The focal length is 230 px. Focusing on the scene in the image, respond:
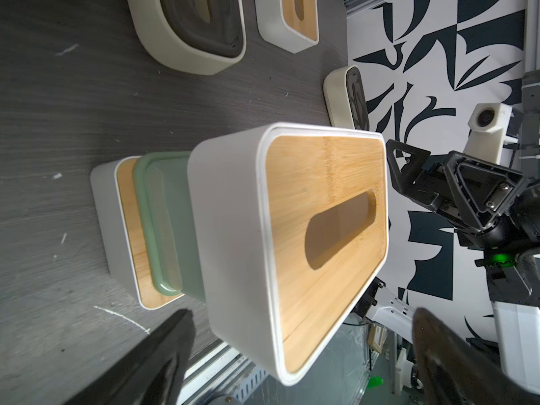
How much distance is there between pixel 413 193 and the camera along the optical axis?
0.976 feet

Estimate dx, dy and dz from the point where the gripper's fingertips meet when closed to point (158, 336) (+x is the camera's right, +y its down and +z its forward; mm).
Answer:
(-49, -6, -14)

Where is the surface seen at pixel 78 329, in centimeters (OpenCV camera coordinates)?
(-19.4, 12.2, 26.4)

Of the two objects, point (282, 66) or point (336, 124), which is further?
point (336, 124)

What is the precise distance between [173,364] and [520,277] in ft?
1.34

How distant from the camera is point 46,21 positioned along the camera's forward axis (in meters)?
0.23

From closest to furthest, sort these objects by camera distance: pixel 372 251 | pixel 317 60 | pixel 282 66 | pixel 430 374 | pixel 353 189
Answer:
pixel 430 374 < pixel 353 189 < pixel 372 251 < pixel 282 66 < pixel 317 60

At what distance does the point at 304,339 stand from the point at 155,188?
0.16m

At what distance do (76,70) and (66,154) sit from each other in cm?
7.9

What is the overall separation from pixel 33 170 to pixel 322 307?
27.7 centimetres

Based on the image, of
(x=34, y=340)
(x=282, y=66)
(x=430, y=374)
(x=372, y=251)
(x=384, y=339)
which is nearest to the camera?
(x=430, y=374)

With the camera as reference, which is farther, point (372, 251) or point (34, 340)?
point (34, 340)

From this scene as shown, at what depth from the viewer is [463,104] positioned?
57.0 centimetres

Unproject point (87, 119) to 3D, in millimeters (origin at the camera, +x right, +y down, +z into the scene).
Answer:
(-185, -81, 257)

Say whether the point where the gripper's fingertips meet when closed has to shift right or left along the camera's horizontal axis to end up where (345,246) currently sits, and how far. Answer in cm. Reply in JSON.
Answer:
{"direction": "right", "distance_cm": 4.2}

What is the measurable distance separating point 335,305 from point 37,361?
0.28 m

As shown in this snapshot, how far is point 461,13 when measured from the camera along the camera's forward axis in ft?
1.78

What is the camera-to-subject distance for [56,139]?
0.24m

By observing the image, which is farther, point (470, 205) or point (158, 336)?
point (470, 205)

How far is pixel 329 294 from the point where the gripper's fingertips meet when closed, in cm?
5.4

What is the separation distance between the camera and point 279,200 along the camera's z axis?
0.356 feet

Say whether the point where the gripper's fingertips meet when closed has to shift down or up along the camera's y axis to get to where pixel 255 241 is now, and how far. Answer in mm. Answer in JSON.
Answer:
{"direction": "up", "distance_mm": 30}

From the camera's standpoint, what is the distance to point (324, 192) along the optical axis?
0.14 m

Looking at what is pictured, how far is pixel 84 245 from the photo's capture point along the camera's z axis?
10.32 inches

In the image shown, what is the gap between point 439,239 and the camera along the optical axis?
2.170 ft

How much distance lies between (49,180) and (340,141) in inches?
10.66

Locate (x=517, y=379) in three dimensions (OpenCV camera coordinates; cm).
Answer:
(40.1, 27.0, 32.7)
